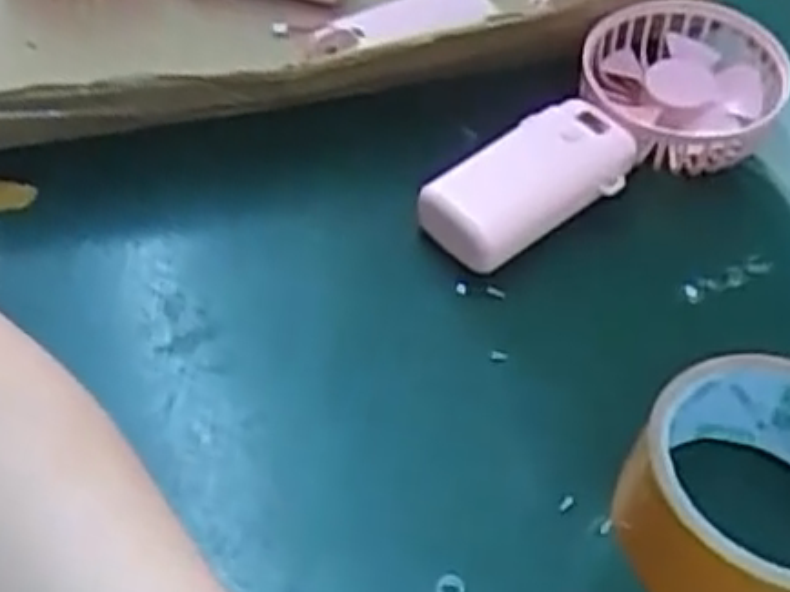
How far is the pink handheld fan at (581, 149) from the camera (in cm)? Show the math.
Endpoints: (417, 217), (788, 52)
True size ≈ 17.9 cm
Apparent size = √((788 - 417)² + (217 - 52)²) = 406 px
Focal length ≈ 1140 px
Distance from the camera = focal length · true size / apparent size = 1140 · 17.9 / 406 = 50.3 cm
